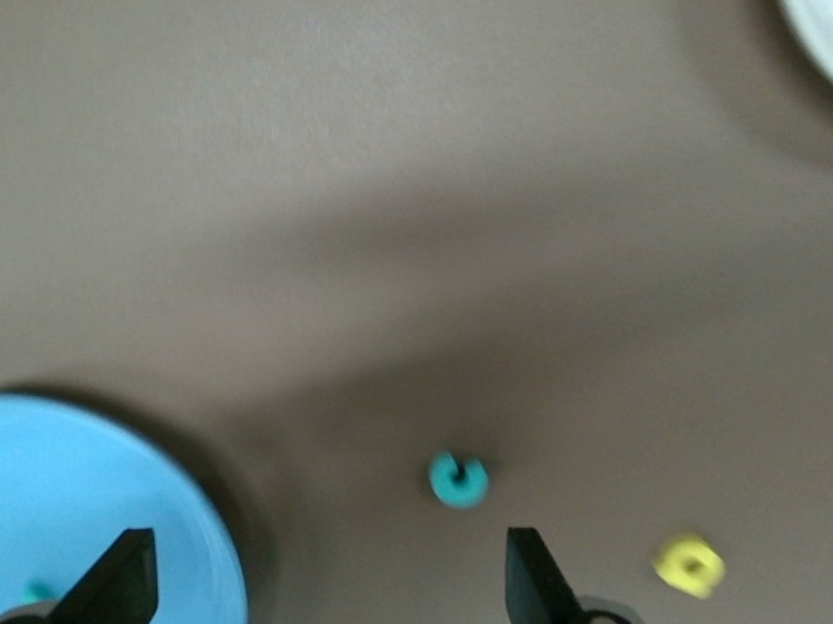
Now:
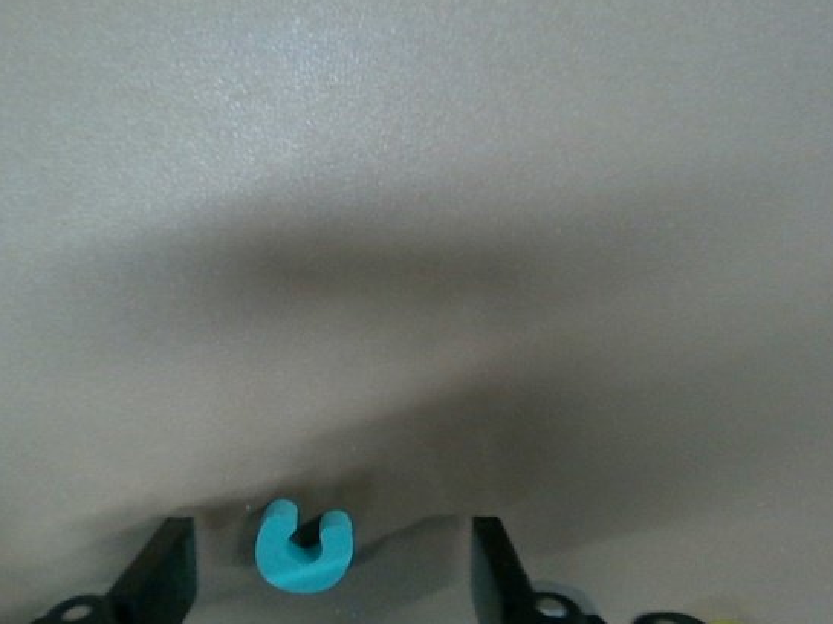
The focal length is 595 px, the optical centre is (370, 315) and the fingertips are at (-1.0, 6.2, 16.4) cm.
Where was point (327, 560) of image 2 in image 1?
[472, 489]
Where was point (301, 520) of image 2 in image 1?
[455, 465]
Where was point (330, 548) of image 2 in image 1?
[474, 481]
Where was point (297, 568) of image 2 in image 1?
[456, 492]
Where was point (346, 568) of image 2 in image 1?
[483, 493]
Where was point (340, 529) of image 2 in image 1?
[478, 470]
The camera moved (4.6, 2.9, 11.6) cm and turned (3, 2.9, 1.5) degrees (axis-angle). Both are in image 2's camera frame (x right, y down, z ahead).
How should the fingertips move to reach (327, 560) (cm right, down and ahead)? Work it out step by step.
In image 1: (472, 489)
Lens distortion: small
With the camera's turn undone = (472, 489) rotated by (-3, -2.9, -1.5) degrees = (448, 520)
Parallax in x = 448 - 327 = 121 px
Pixels from centre = 448 - 370 = 78 px
Depth = (focal length * move right - pixels from centre * move ahead) / parallax = (595 * 4.6 - 78 * 11.6) / 121 = (2737 - 904.8) / 121 = 1832.2 / 121 = 15.1 cm
Right of the camera = (x - centre x) * depth / focal length = (327 - 370) * 15.1 / 595 = -1.1 cm
Down from the camera = (y - centre y) * depth / focal length = (560 - 315) * 15.1 / 595 = 6.2 cm
From the fingertips = (right, down, depth) - fingertips = (-1.1, 6.2, 15.1) - (-1.0, 6.2, 16.4) = (-0.1, 0.0, -1.3) cm
Between the fingers? yes
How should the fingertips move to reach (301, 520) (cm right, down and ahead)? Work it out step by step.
In image 1: (455, 465)
Lens distortion: small
With the camera's turn undone = (455, 465) rotated by (-3, -2.9, -1.5) degrees = (430, 496)
Parallax in x = 430 - 301 = 129 px
Pixels from centre = 430 - 370 = 60 px
Depth = (focal length * move right - pixels from centre * move ahead) / parallax = (595 * 4.6 - 60 * 11.6) / 129 = (2737 - 696) / 129 = 2041 / 129 = 15.8 cm
Right of the camera = (x - centre x) * depth / focal length = (301 - 370) * 15.8 / 595 = -1.8 cm
Down from the camera = (y - centre y) * depth / focal length = (520 - 315) * 15.8 / 595 = 5.4 cm
From the fingertips = (right, down, depth) - fingertips = (-1.8, 5.4, 15.8) - (-1.0, 6.2, 16.4) = (-0.8, -0.8, -0.6) cm
Between the fingers? yes
